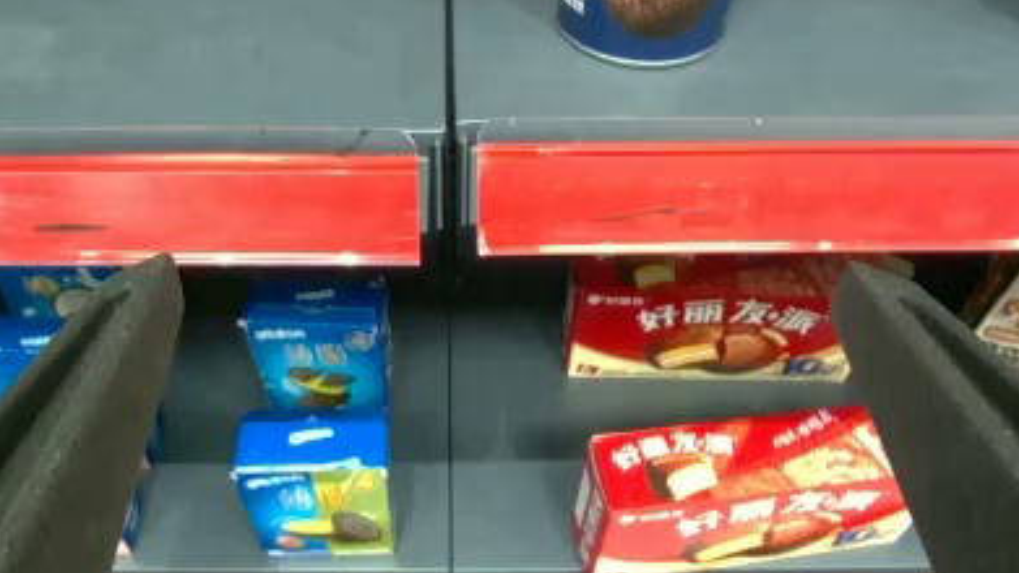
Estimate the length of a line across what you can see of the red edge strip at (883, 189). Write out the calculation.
Actual span ≈ 3.6 cm
Edges: (883, 142), (884, 249)
Apparent span = √((884 - 883)² + (249 - 142)²) = 107 px
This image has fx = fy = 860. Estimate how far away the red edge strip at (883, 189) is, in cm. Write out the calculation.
Depth = focal length · actual span / apparent span = 860 · 3.6 / 107 = 28.9 cm
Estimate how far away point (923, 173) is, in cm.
27.4
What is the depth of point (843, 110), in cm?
27.8
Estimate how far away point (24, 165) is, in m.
0.27
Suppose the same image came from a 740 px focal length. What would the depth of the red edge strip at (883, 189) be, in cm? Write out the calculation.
Depth = focal length · actual span / apparent span = 740 · 3.6 / 107 = 24.9 cm
